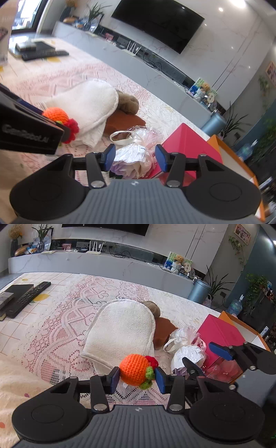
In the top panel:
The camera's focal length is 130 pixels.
From the lens, the spot at (245, 110) is about 158.1 cm away.
The distance from the camera to the wrapped bouquet @ (136, 155) is 18.2 cm.
The distance between the lens and the red box @ (188, 139) is 18.7 cm.
In this image, the depth of the white towel @ (90, 107) is roughly 23.3 cm.
Of the spot at (109, 30) and the spot at (238, 62), the one with the larger depth is the spot at (109, 30).
In camera coordinates, the spot at (156, 90) has a depth of 170.7 cm.
